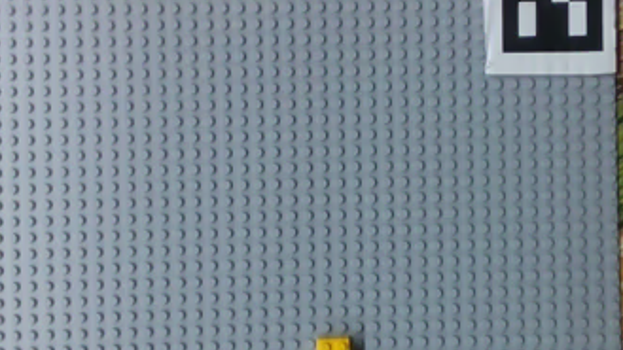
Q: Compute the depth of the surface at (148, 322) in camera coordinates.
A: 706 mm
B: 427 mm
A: B
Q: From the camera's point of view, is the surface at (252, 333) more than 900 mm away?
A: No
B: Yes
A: A
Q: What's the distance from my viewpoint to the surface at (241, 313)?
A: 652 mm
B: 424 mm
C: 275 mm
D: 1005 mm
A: B
